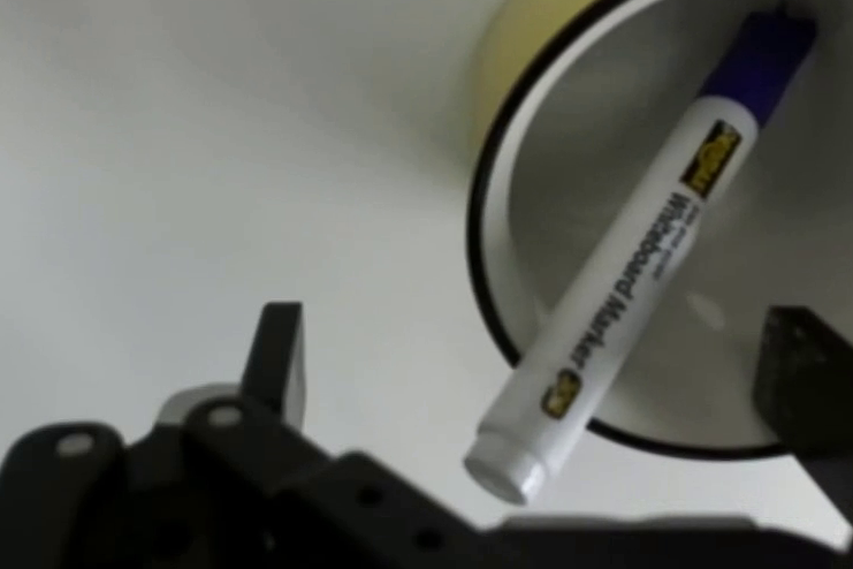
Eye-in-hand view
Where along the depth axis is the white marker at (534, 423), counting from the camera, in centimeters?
It's roughly 14.6 cm from the lens.
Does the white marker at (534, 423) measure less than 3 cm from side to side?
Yes.
